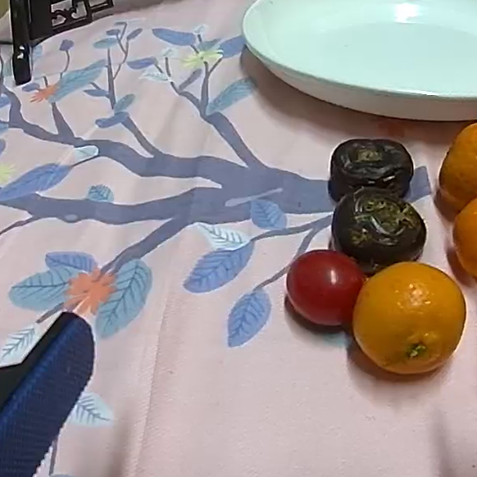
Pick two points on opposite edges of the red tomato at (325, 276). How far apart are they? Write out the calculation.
True span: about 2.8 cm
Opposite edges: (309, 321), (335, 252)
Span in the image = sqrt((335 - 309)^2 + (321 - 252)^2) = 74 px
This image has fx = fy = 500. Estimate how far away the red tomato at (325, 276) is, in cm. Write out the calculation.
Depth = focal length * true span / span in the image = 500 * 2.8 / 74 = 18.9 cm
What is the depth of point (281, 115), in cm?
31.4
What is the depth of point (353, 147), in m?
0.255
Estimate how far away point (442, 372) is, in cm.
17.2
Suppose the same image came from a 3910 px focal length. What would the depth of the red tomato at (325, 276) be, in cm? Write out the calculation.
Depth = focal length * true span / span in the image = 3910 * 2.8 / 74 = 147.9 cm
